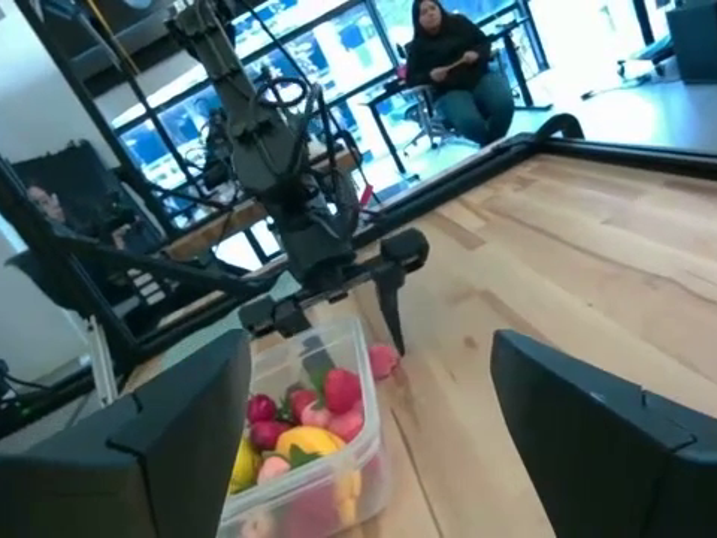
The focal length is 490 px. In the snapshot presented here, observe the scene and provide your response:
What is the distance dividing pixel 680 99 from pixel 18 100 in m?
4.66

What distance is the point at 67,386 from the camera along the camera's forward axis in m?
0.78

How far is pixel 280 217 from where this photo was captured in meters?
0.45

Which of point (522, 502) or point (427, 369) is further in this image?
point (427, 369)

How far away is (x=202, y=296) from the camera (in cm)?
91.8

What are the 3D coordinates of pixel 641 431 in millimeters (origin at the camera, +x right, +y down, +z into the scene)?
(38, 22, 66)

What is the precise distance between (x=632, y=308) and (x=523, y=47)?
431.3 centimetres

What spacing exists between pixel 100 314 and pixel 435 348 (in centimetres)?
53.4

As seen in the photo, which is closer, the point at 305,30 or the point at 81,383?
the point at 81,383

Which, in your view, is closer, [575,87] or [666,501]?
[666,501]

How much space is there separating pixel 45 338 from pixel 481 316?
364.4 cm

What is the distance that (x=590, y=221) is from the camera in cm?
50.3

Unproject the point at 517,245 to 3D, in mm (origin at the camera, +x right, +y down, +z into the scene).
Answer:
(170, -25, 531)

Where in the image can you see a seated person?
[459, 67]

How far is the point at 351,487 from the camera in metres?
0.28

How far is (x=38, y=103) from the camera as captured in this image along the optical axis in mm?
3581

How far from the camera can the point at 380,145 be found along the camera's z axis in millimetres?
3890

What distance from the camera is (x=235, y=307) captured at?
0.76 meters
